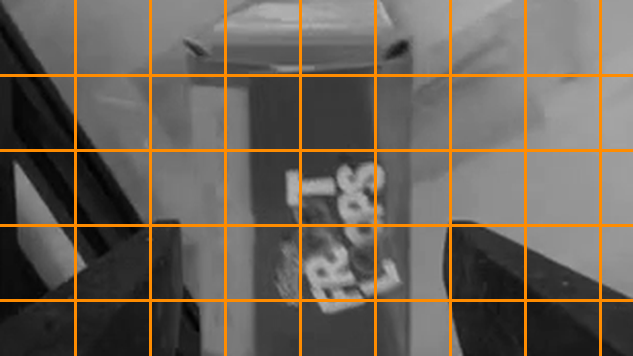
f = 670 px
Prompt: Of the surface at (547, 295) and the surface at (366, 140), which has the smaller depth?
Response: The surface at (547, 295)

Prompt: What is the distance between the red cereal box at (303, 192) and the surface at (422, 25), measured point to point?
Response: 13.0 cm

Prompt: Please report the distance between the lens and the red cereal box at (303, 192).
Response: 12.3 cm

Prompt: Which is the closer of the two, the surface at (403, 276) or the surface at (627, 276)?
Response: The surface at (403, 276)

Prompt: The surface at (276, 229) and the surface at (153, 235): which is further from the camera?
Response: The surface at (276, 229)

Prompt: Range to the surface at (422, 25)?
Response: 23.3 cm

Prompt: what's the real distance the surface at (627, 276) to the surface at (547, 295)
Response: 20.1 cm

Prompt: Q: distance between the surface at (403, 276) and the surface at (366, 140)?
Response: 2.8 cm

